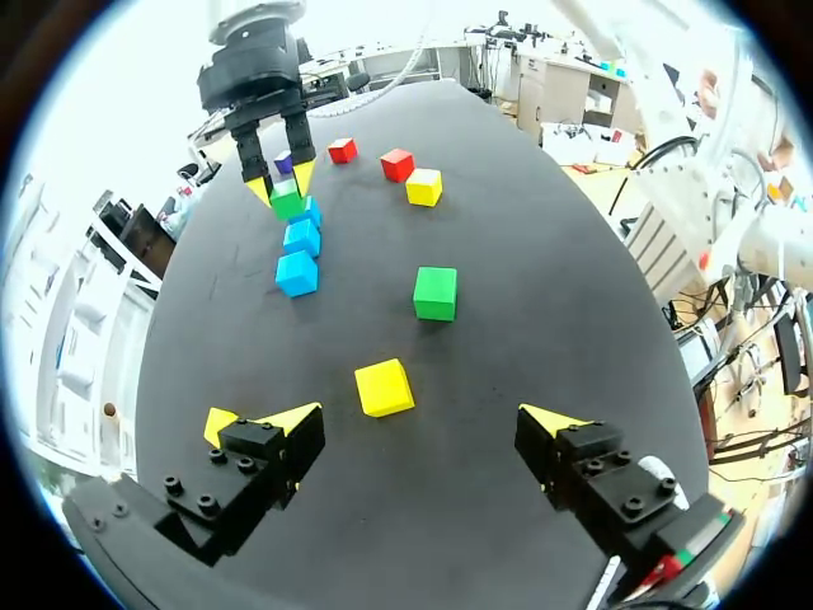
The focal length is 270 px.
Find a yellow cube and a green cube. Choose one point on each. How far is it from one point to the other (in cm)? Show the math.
Yellow cube: at (385, 393), depth ≈ 16.3 cm
Green cube: at (433, 298), depth ≈ 19.1 cm
Gap across the image ≈ 6.9 cm
Depth gap = 19.1 − 16.3 = 2.8 cm
Total distance = √(gap across the image² + depth gap²) = √(6.9² + 2.8²) = 7.4 cm
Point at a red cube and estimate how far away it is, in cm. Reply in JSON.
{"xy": [399, 162], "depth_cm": 28.6}
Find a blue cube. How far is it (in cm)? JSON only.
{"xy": [297, 272], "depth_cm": 22.1}
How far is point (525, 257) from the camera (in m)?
0.234
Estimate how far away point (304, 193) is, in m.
0.228
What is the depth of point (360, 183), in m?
0.322
